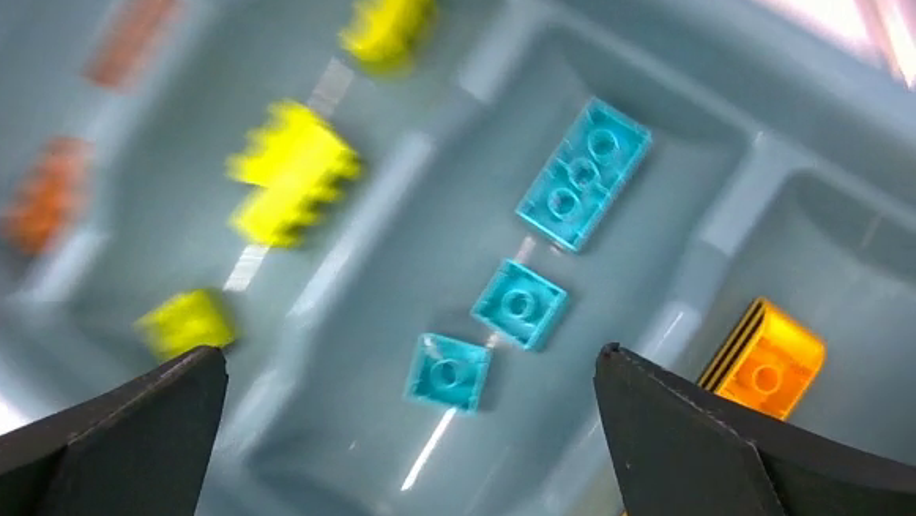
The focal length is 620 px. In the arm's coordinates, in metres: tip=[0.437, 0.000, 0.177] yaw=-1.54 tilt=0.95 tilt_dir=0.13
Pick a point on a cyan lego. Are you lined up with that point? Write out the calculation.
Cyan lego: at (522, 303)
Spot straight below the gripper: (455, 345)
Error right in the image ≈ 0.032 m
Error up in the image ≈ 0.019 m
Image right, in the arm's axes = (cos(yaw), sin(yaw)) = (cos(-1.54), sin(-1.54)) = (0.031, -1.000)
Image up, in the arm's axes = (-sin(yaw), cos(yaw)) = (1.000, 0.031)
Move = error right * image right + error up * image up = 0.032 * (0.031, -1.000) + 0.019 * (1.000, 0.031) = (0.020, -0.031) m
New position = tip + move = (0.437, 0.000) + (0.020, -0.031) = (0.457, -0.031) m
Distance to move = sqrt(0.020^2 + (-0.031)^2) = 0.037 m
Lined up (within 0.02 m)? 0.037 >= 0.02, so no
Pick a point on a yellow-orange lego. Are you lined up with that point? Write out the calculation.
Yellow-orange lego: at (770, 358)
Spot straight below the gripper: (455, 345)
Error right in the image ≈ 0.138 m
Error up in the image ≈ -0.007 m
Image right, in the arm's axes = (cos(yaw), sin(yaw)) = (cos(-1.54), sin(-1.54)) = (0.031, -1.000)
Image up, in the arm's axes = (-sin(yaw), cos(yaw)) = (1.000, 0.031)
Move = error right * image right + error up * image up = 0.138 * (0.031, -1.000) + (-0.007) * (1.000, 0.031) = (-0.003, -0.138) m
New position = tip + move = (0.437, 0.000) + (-0.003, -0.138) = (0.434, -0.138) m
Distance to move = sqrt((-0.003)^2 + (-0.138)^2) = 0.138 m
Lined up (within 0.02 m)? 0.138 >= 0.02, so no
